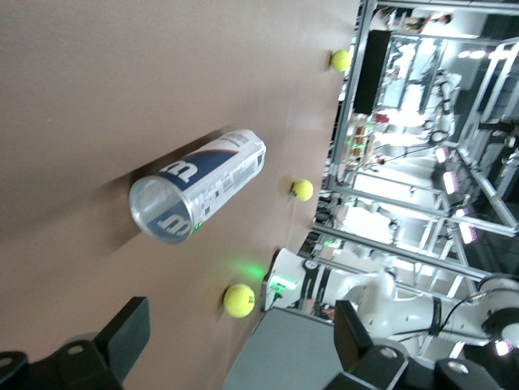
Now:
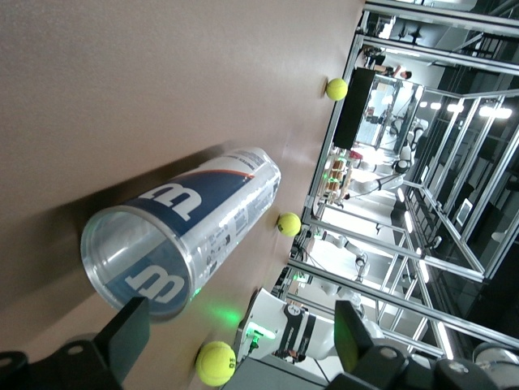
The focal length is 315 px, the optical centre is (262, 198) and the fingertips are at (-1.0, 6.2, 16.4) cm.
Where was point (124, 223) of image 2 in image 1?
[154, 186]
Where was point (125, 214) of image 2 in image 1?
[154, 182]
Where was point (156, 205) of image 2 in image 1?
[169, 174]
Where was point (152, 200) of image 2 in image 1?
[166, 171]
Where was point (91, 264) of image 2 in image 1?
[136, 212]
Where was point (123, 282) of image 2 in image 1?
[156, 224]
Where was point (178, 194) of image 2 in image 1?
[182, 167]
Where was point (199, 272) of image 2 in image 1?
[198, 214]
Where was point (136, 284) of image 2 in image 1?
[164, 225]
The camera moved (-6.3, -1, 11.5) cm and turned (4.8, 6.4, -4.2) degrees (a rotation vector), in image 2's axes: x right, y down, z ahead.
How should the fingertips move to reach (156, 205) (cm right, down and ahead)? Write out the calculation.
Match in image 1: (169, 174)
Lens distortion: small
Corrected for the turn = (169, 174) rotated by (-4.8, -6.4, 4.2) degrees = (131, 192)
Parallax in x = 131 - 156 = -25 px
Pixels from centre = 131 - 262 = -131 px
Depth = (focal length * move right - pixels from centre * move ahead) / parallax = (315 * (-6.3) - (-131) * 11.5) / (-25) = (-1984.5 - (-1506.5)) / (-25) = -478 / (-25) = 19.1 cm
Right of the camera = (x - centre x) * depth / focal length = (156 - 262) * 19.1 / 315 = -6.4 cm
Down from the camera = (y - centre y) * depth / focal length = (205 - 198) * 19.1 / 315 = 0.4 cm
From the fingertips = (right, down, depth) - fingertips = (-6.4, 0.4, 19.1) - (-1.0, 6.2, 16.4) = (-5.4, -5.8, 2.7) cm
Is that point where the fingertips would close? no
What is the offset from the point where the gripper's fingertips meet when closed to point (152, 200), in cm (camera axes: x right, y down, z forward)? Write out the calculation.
Match in image 1: (166, 171)
Lens distortion: small
Corrected for the turn = (166, 171) rotated by (-4.8, -6.4, 4.2) degrees = (128, 188)
Parallax in x = 128 - 152 = -24 px
Pixels from centre = 128 - 262 = -134 px
Depth = (focal length * move right - pixels from centre * move ahead) / parallax = (315 * (-6.3) - (-134) * 11.5) / (-24) = (-1984.5 - (-1541)) / (-24) = -443.5 / (-24) = 18.5 cm
Right of the camera = (x - centre x) * depth / focal length = (152 - 262) * 18.5 / 315 = -6.5 cm
Down from the camera = (y - centre y) * depth / focal length = (200 - 198) * 18.5 / 315 = 0.1 cm
From the fingertips = (right, down, depth) - fingertips = (-6.5, 0.1, 18.5) - (-1.0, 6.2, 16.4) = (-5.5, -6.1, 2.1) cm
Is that point where the fingertips would close? no
